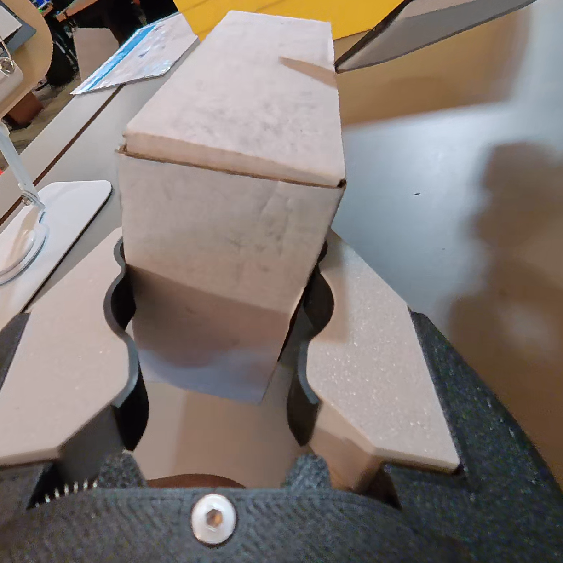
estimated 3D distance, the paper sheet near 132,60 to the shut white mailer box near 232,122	27.4 inches
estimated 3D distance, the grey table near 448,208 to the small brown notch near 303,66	4.9 inches
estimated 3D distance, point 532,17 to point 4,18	15.6 inches
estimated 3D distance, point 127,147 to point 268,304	2.3 inches
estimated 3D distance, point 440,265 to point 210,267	5.3 inches
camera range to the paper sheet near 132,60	24.5 inches
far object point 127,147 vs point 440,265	point 440,265
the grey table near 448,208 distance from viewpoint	8.4 inches
